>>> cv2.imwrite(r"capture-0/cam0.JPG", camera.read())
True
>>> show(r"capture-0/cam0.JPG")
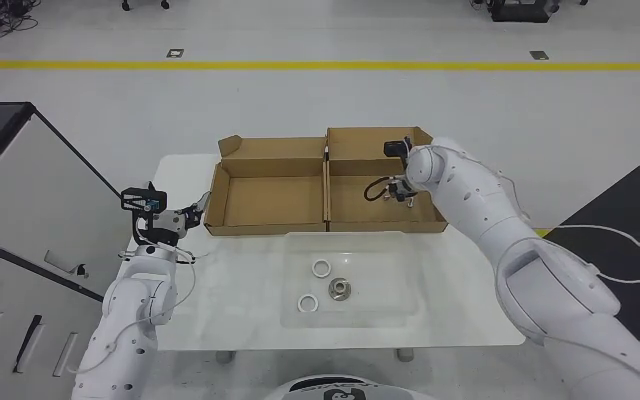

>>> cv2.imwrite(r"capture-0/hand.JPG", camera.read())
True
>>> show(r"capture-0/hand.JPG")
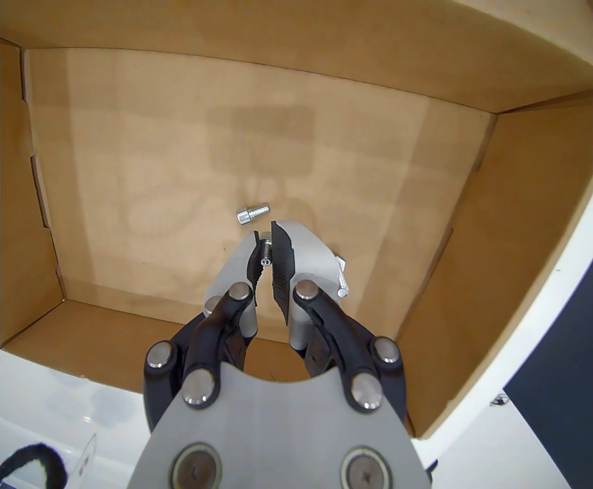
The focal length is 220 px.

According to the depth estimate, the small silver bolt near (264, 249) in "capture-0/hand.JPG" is 124 millimetres from the camera.
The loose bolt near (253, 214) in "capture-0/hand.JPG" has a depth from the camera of 147 millimetres.
